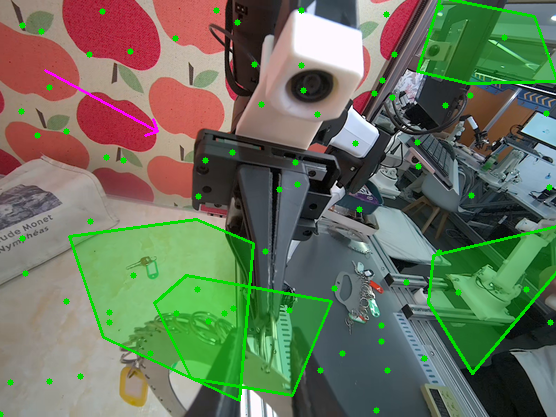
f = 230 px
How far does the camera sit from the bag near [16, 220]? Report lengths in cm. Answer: 42 centimetres, roughly.
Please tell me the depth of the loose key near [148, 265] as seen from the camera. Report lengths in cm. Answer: The loose key near [148, 265] sits about 53 centimetres away.
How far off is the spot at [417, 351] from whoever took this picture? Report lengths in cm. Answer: 64 centimetres from the camera.
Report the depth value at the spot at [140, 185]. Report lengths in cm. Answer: I'd say 70 centimetres.
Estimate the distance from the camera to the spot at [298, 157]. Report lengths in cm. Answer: 17 centimetres or so.
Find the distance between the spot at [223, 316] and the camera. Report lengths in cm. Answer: The spot at [223, 316] sits about 51 centimetres away.
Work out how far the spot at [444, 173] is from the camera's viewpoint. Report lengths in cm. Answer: Roughly 59 centimetres from the viewpoint.
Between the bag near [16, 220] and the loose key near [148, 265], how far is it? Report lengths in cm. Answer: Best guess: 25 centimetres.
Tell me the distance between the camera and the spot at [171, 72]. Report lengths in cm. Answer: The spot at [171, 72] sits about 54 centimetres away.
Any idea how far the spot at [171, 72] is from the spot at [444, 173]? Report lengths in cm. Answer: Roughly 70 centimetres in a straight line.
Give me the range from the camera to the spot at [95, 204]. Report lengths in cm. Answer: 55 centimetres from the camera.
